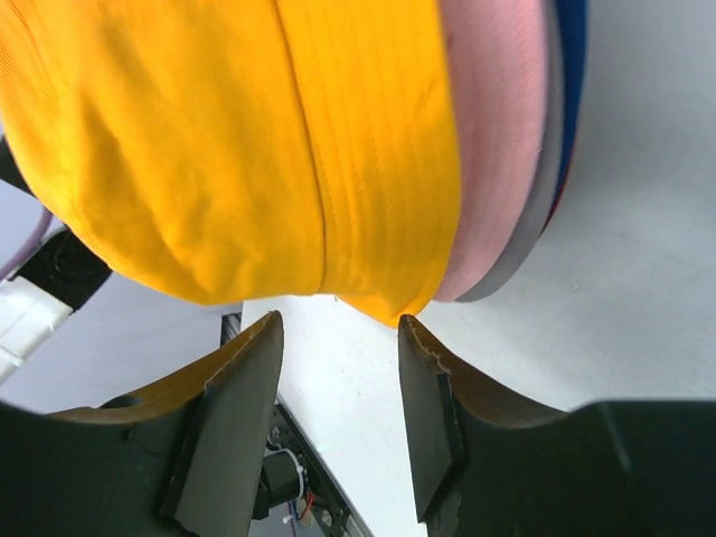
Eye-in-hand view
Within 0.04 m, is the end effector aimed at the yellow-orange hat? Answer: no
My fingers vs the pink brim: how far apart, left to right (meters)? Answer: 0.049 m to the right
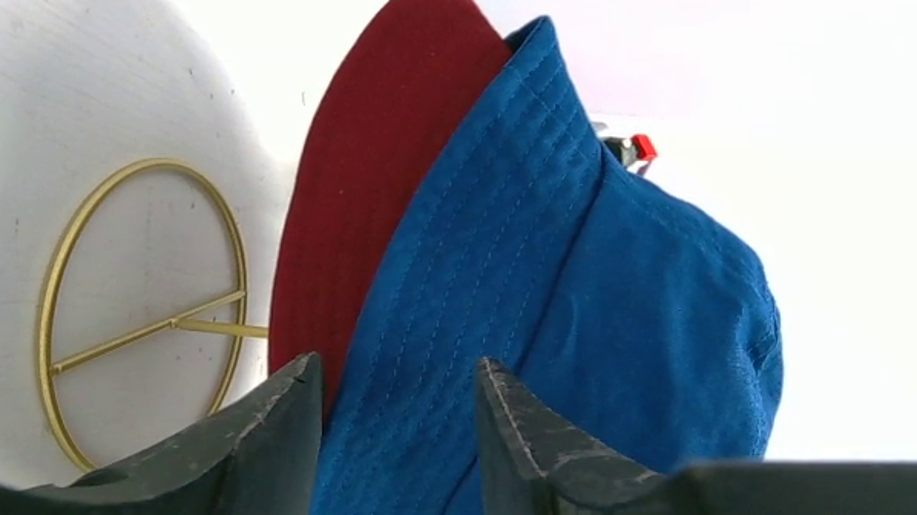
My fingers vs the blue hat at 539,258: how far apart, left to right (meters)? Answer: 0.042 m to the right
